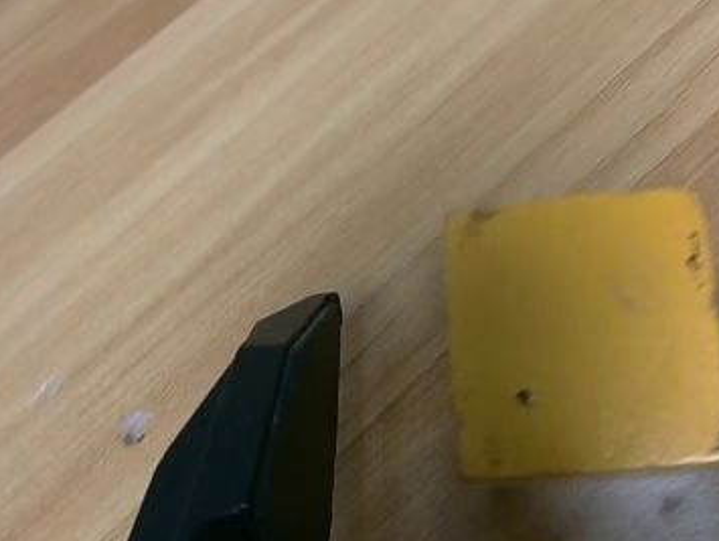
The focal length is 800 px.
distance from camera to the spot at pixel (302, 71) ... 17.7 cm
the spot at pixel (513, 341) compared to the spot at pixel (102, 104), nearer ... the spot at pixel (513, 341)
far object the spot at pixel (545, 325) vs the spot at pixel (491, 55) ... the spot at pixel (491, 55)
depth to the spot at pixel (699, 39) ... 16.0 cm
the spot at pixel (472, 519) depth estimate ... 14.3 cm
the spot at pixel (545, 325) / the spot at pixel (472, 519) distance ... 4.9 cm
